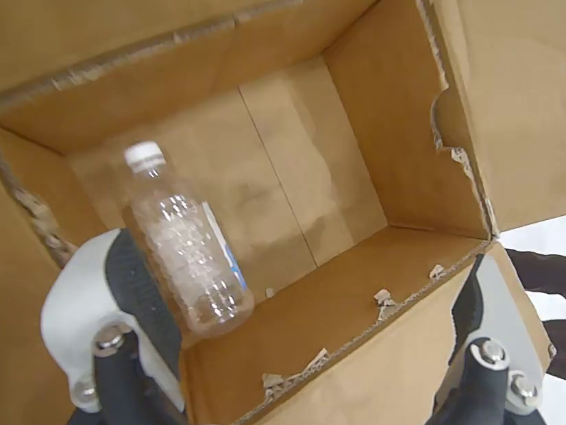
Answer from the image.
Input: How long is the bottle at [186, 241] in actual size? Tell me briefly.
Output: It comes to about 187 mm.
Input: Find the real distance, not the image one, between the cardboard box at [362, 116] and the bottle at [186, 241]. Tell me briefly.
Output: Roughly 236 mm.
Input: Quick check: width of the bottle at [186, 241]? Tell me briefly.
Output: roughly 61 mm
